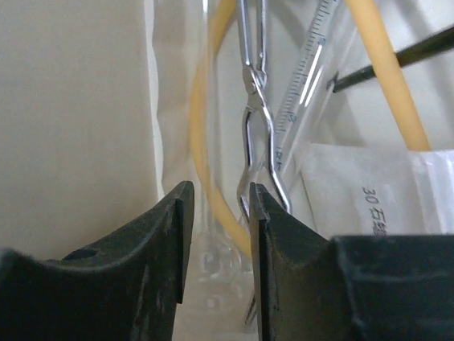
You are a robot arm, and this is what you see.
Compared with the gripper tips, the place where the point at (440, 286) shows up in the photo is lower.
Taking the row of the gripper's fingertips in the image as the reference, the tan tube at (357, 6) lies above it.
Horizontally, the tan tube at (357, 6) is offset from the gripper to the right.
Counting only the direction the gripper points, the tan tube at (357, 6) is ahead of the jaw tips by 2 centimeters.
